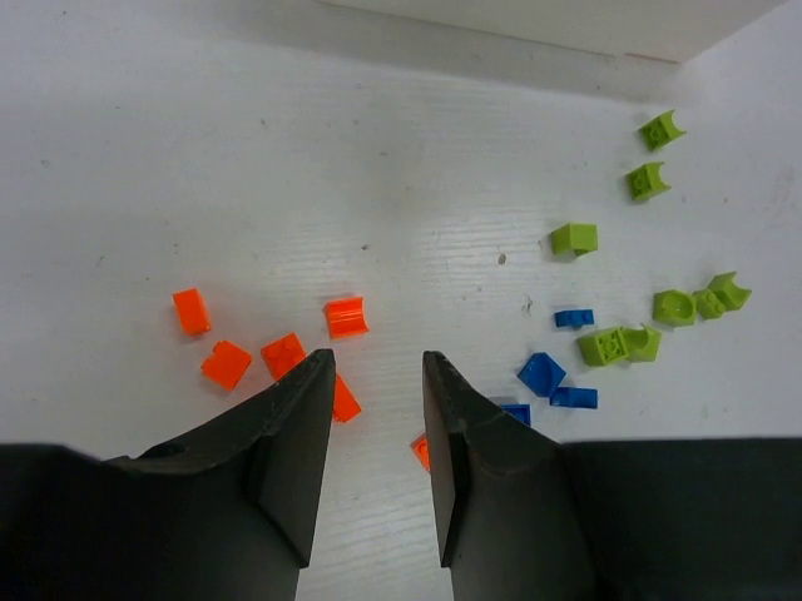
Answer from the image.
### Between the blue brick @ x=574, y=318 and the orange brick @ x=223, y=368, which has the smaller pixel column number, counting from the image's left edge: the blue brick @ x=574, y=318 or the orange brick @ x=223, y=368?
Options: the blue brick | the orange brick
the orange brick

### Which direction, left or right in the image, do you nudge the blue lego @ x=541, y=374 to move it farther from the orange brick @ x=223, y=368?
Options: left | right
right

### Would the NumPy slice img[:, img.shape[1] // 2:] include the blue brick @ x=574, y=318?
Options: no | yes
yes

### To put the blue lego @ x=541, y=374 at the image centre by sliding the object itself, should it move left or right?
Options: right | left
left

